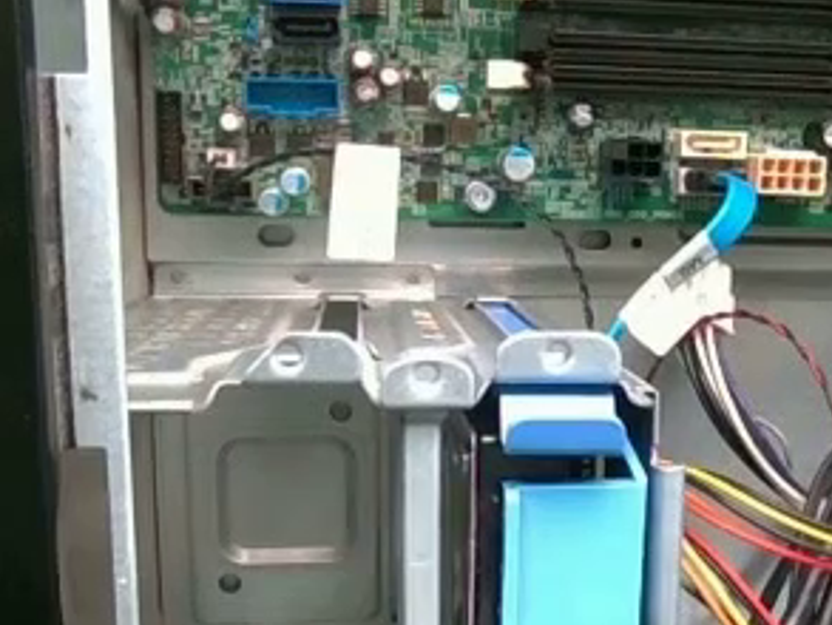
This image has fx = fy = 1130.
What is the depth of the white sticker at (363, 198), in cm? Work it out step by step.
Real span ≈ 2.7 cm
Endpoints: (359, 259), (368, 146)
Span in pixels = √((368 − 359)² + (259 − 146)²) = 113 px
Distance = focal length × real span ÷ span in pixels = 1130 × 2.7 ÷ 113 = 27.0 cm
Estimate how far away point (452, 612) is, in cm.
16.7
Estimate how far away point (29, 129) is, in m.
0.125
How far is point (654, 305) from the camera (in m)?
0.250
